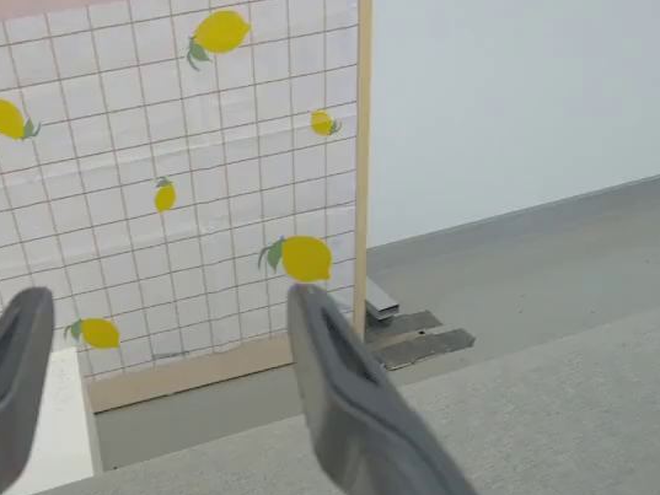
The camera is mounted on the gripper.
Along the viewing direction, how far away is pixel (241, 429)? Answer in cm. Answer in JSON.
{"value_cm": 90.1}
How far is pixel (643, 14) from where the picture was taken? Answer in cm. Answer in JSON.
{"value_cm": 126.1}
How far is pixel (241, 429) located from pixel (425, 93)? Answer in cm. Answer in JSON.
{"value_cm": 64.9}
Tell me which of pixel (479, 152) and pixel (591, 432) sits nearer to the lens. Answer in JSON.
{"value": "pixel (591, 432)"}
I need to know if pixel (374, 119) is closer than 300 centimetres to the camera. Answer in JSON.
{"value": true}
What depth would a depth sensor at the camera report for pixel (376, 130)? Answer in cm. Answer in JSON.
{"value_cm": 110.8}
